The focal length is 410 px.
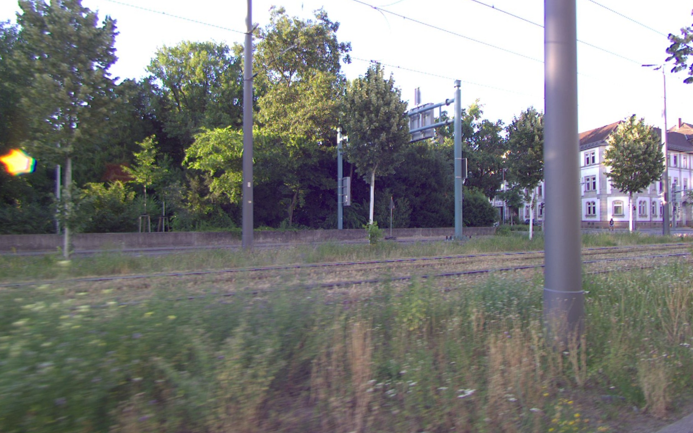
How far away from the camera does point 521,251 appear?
48.2 feet

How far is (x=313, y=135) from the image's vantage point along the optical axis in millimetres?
28540

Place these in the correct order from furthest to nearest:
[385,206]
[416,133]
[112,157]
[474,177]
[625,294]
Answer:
[474,177] > [112,157] > [385,206] > [416,133] > [625,294]

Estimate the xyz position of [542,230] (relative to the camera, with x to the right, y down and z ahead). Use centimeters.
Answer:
(195, 13, 409)

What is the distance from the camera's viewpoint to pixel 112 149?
34304 millimetres

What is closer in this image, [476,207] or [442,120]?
[442,120]

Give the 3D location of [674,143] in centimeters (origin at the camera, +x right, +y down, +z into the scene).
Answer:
(5310, -1137, 6640)

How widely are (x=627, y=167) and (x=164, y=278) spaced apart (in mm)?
27828

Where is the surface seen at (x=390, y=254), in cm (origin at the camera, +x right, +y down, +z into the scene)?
(146, 120, 1347)

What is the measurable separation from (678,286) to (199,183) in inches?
1011

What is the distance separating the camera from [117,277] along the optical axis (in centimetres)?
834

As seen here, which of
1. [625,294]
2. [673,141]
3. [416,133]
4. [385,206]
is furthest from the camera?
[673,141]

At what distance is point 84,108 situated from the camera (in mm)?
10888

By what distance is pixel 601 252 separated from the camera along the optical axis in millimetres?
14143

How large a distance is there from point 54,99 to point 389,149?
34.7ft

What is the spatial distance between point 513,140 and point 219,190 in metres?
17.5

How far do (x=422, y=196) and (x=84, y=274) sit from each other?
92.3 feet

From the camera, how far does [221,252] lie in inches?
460

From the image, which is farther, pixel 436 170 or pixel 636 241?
pixel 436 170

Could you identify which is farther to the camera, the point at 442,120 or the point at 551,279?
the point at 442,120

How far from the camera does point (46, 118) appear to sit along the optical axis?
10.5 meters

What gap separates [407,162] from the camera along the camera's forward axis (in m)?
32.5

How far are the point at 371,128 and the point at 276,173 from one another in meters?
14.1
